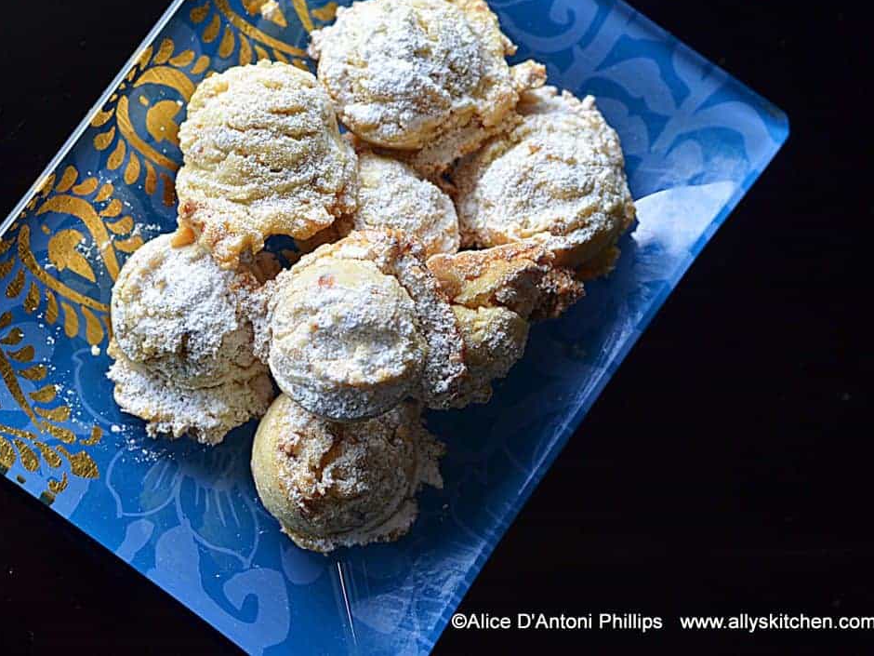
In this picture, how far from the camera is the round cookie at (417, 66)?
It's 13.5 inches away.
